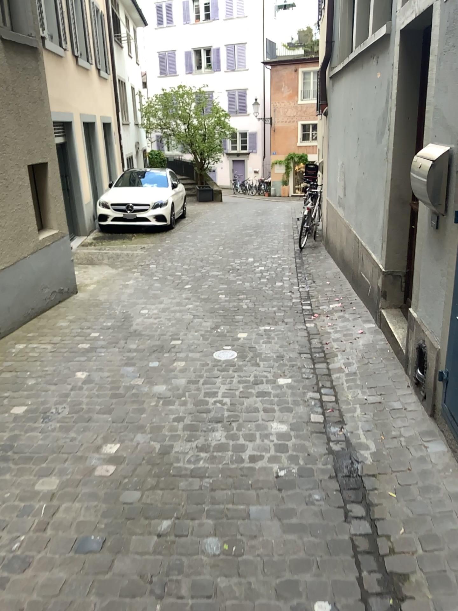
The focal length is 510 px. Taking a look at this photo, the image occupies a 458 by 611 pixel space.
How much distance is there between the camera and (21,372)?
375 cm

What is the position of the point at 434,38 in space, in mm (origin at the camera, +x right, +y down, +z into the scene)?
(1084, -1369, 2680)

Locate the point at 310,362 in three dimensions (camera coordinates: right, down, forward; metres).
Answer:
(0.62, 0.48, 3.83)

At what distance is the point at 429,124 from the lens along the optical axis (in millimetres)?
2779

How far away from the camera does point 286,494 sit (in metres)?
2.37

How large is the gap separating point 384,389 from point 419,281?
0.72m

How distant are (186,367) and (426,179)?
6.88 feet

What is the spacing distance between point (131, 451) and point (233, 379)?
40.8 inches

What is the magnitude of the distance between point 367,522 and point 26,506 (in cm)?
152

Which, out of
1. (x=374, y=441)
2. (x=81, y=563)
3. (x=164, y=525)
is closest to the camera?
(x=81, y=563)

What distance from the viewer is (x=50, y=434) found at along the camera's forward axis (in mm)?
2922

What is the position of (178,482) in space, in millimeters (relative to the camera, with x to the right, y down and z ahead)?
(-239, 891, 2480)

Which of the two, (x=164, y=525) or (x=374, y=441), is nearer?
(x=164, y=525)

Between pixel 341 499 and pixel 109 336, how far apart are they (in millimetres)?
2695

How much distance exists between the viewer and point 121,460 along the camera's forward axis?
105 inches

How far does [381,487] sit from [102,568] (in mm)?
1270

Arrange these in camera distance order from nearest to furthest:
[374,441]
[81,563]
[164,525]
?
[81,563], [164,525], [374,441]

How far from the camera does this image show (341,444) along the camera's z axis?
276 centimetres

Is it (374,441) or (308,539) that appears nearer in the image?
(308,539)

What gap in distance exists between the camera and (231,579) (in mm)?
1896

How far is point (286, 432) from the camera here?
2904 millimetres

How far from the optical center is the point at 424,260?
305 centimetres

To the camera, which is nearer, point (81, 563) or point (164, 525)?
point (81, 563)
